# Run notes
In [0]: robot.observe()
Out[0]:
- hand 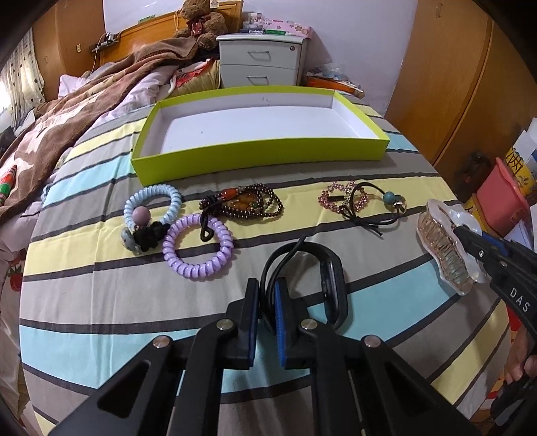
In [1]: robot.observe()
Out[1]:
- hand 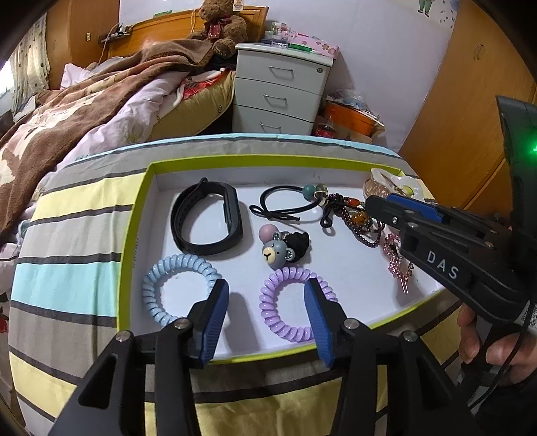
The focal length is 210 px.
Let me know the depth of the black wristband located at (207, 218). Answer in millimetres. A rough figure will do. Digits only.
163

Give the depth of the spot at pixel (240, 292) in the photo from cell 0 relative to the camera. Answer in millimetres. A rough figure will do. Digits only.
129

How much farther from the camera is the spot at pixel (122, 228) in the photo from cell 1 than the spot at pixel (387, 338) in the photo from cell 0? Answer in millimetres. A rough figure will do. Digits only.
32

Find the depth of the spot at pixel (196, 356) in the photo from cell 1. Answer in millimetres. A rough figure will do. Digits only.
63

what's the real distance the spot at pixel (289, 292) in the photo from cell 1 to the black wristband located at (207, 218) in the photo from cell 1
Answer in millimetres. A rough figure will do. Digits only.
87

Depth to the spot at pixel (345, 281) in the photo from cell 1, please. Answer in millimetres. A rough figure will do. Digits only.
148

